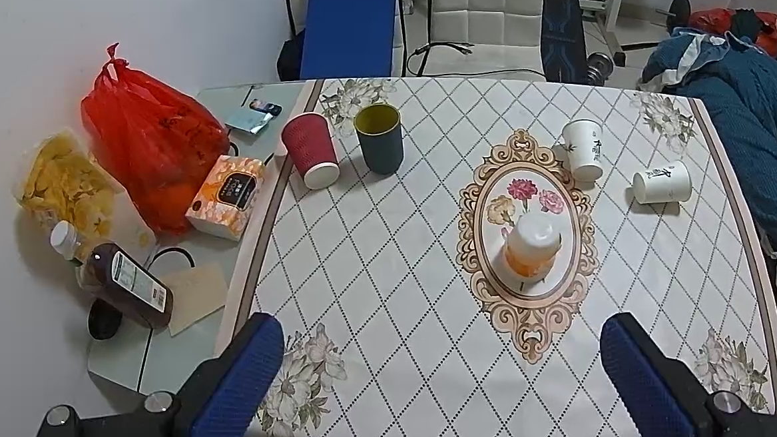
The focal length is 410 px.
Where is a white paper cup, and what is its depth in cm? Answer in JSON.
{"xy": [584, 148], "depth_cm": 64.0}
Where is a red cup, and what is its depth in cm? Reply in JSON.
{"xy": [310, 150], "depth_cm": 64.2}
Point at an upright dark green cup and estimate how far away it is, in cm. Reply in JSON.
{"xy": [378, 138], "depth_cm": 61.6}
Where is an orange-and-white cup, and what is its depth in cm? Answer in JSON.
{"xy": [530, 248], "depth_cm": 50.9}
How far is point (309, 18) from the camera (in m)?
1.202
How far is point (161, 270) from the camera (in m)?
0.582
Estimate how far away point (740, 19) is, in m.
1.896
